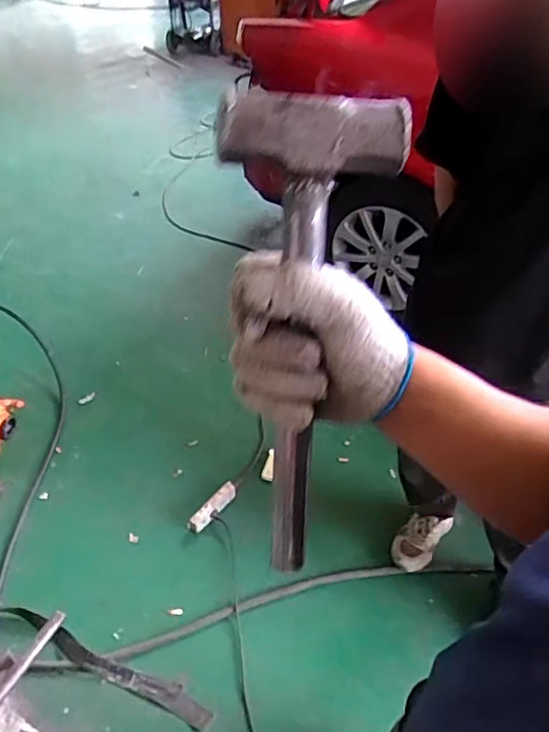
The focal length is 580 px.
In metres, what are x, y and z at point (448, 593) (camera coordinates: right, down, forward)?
(0.474, 0.620, 1.571)

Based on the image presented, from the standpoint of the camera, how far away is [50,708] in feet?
4.399

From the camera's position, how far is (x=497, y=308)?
1.068 meters

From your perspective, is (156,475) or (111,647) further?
(156,475)

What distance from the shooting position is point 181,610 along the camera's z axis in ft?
4.932

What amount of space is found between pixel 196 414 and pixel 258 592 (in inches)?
25.74

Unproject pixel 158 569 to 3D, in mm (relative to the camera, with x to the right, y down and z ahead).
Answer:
(-318, 559, 1583)

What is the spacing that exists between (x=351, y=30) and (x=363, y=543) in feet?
5.422

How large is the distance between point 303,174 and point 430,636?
148.9 centimetres

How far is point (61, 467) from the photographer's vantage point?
6.090 feet

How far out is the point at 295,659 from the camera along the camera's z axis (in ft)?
4.691

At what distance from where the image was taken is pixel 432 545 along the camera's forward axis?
62.33 inches

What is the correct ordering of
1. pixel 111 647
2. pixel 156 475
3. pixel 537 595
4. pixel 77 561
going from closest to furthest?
pixel 537 595 → pixel 111 647 → pixel 77 561 → pixel 156 475

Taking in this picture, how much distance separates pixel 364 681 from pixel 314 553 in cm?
33.5

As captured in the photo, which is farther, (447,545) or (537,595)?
(447,545)

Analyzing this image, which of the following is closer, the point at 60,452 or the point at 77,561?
the point at 77,561

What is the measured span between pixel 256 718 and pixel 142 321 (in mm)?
1488

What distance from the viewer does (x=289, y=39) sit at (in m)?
2.077

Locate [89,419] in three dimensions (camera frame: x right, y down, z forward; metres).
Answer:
(-0.643, 0.187, 1.997)

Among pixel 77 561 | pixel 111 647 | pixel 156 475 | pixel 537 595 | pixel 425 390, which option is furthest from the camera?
pixel 156 475

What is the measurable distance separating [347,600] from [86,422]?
3.458ft

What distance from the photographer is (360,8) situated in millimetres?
2131

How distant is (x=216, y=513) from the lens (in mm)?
1693
